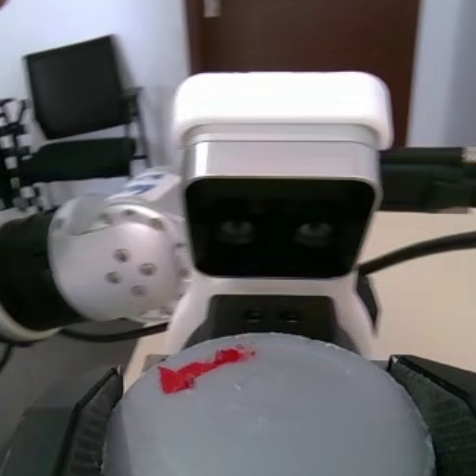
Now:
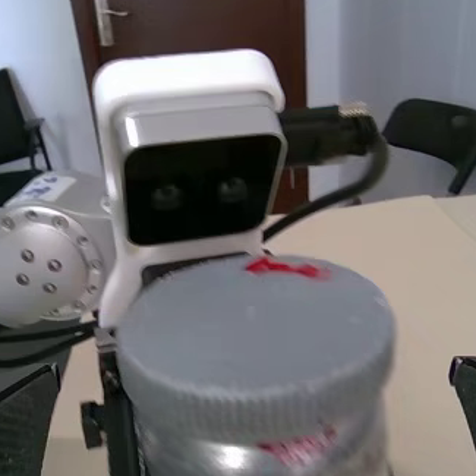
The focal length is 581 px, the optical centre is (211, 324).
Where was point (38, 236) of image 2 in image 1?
[134, 236]
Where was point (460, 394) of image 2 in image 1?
on the gripper
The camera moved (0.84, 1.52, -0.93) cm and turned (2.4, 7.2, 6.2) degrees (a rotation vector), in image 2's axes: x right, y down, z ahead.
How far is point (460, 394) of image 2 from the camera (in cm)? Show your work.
In image 1: it moves with the camera, so can't triangulate
Depth by eye ≈ 10.1 cm
